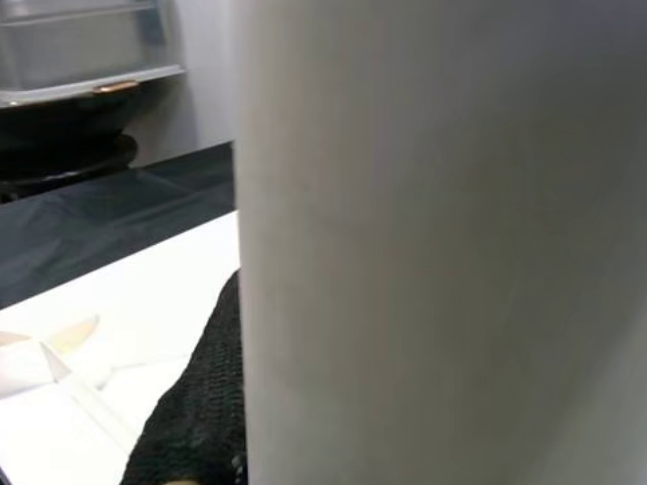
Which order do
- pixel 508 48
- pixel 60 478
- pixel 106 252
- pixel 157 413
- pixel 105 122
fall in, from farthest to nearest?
1. pixel 105 122
2. pixel 106 252
3. pixel 60 478
4. pixel 157 413
5. pixel 508 48

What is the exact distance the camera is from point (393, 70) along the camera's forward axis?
0.05 metres

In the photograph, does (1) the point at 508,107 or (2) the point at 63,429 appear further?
(2) the point at 63,429

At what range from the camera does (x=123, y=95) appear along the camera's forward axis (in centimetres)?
85.1

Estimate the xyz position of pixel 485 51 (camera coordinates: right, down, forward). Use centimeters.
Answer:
(1.3, -1.6, 4.4)

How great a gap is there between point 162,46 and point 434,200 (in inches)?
38.09

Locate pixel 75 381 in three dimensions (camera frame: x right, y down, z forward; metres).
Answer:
(-0.134, 0.075, 0.294)

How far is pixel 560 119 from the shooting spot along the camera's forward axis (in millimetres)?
45

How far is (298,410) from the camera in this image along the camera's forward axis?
0.06 metres

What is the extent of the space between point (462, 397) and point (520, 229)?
0.059ft

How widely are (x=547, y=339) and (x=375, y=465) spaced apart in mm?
23

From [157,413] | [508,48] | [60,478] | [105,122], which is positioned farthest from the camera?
[105,122]

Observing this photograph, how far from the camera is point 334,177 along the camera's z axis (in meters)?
0.05

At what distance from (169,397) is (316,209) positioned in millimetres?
35

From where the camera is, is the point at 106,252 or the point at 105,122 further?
the point at 105,122

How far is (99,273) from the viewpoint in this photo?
1.339 ft

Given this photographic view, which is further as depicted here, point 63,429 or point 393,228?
point 63,429

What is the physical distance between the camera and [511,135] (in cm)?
4.5

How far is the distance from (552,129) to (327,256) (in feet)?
0.08

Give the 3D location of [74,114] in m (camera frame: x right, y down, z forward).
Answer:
(-0.380, -0.195, 0.835)

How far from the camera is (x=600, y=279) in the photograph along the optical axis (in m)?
0.05

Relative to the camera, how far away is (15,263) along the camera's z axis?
1.565 ft
